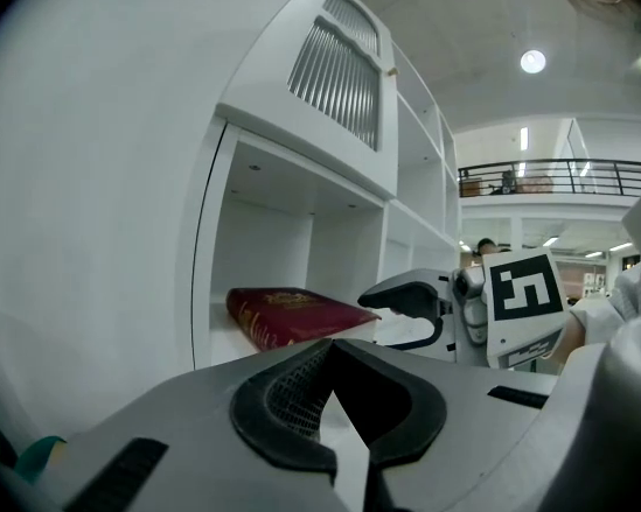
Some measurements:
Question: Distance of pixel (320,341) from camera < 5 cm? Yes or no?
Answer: No

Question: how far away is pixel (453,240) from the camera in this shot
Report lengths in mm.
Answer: 677 mm

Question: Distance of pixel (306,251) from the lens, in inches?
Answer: 18.5 in

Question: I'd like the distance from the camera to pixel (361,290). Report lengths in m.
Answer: 0.325 m

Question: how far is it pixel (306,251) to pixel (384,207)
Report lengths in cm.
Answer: 24.0 cm

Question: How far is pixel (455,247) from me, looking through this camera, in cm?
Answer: 73.5 cm

